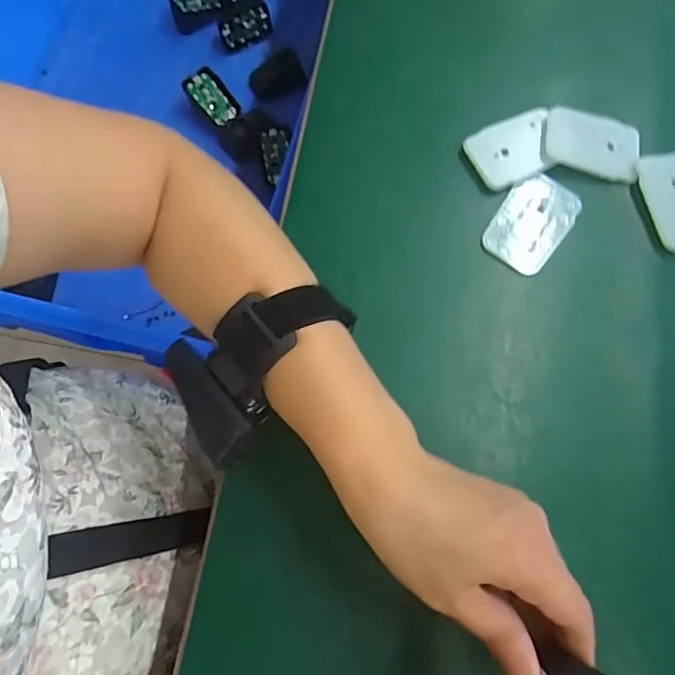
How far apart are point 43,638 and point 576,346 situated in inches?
13.52

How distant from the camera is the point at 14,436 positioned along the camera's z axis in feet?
0.646

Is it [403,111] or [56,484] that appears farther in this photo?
[403,111]

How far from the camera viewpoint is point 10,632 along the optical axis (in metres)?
0.197

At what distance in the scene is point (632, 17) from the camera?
0.510m

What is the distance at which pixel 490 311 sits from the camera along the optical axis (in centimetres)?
33.1

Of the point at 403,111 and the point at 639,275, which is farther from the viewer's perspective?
the point at 403,111

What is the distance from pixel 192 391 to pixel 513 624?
0.189 m

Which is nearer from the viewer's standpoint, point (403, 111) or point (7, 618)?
point (7, 618)

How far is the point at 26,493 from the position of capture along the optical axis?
20.5 centimetres

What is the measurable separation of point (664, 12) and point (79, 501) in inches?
26.03

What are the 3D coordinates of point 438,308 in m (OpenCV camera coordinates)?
(0.066, -0.019, 0.338)

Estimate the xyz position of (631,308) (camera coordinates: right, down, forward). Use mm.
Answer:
(185, -18, 325)

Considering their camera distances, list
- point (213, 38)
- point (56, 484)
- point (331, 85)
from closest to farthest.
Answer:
1. point (56, 484)
2. point (331, 85)
3. point (213, 38)

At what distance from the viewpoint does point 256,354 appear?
24.3 cm

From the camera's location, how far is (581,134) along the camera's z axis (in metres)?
0.349

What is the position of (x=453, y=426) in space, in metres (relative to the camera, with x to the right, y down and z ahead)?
(0.071, 0.055, 0.317)

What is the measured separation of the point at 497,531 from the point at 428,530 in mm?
28

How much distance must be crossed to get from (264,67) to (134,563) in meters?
0.571

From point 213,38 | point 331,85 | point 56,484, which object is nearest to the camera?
point 56,484

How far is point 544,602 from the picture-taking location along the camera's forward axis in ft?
0.701

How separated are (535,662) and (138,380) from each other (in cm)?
36.5

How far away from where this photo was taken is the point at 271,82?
2.085 feet
